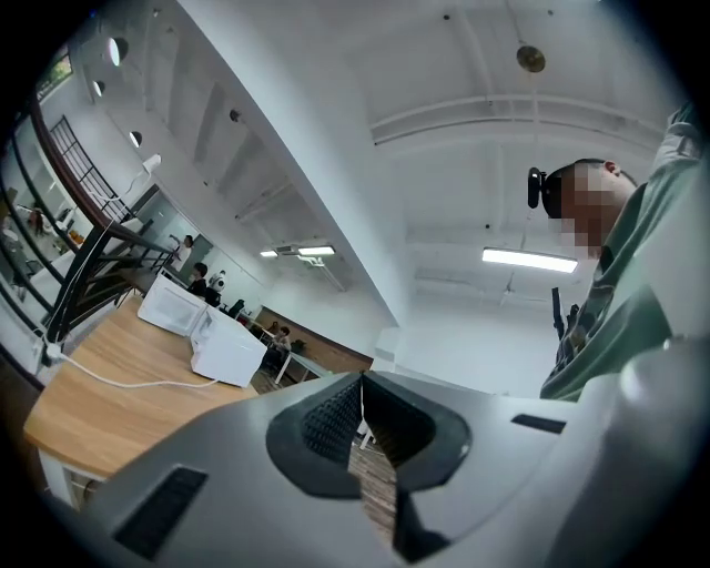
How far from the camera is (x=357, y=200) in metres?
1.695

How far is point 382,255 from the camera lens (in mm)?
2223

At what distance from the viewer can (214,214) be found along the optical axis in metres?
4.776

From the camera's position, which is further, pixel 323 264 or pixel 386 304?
pixel 323 264

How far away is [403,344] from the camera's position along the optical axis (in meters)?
2.976

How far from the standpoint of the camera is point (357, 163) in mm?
1613

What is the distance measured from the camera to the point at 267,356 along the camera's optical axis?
363.6 cm

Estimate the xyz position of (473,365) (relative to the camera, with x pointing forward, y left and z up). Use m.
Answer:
(2.250, -1.878, -1.278)

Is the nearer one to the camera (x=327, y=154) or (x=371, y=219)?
(x=327, y=154)

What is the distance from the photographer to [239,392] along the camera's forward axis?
63.5 centimetres

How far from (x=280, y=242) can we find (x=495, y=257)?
5.983 m

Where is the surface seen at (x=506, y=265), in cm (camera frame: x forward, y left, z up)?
(208.9, -232.3, 33.3)

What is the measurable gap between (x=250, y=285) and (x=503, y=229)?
781.0cm

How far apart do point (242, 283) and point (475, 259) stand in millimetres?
7431

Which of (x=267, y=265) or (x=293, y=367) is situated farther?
(x=267, y=265)

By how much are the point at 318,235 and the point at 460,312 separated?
3682 millimetres

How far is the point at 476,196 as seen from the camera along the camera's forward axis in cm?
178.3

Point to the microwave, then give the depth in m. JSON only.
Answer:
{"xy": [226, 350], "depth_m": 0.621}
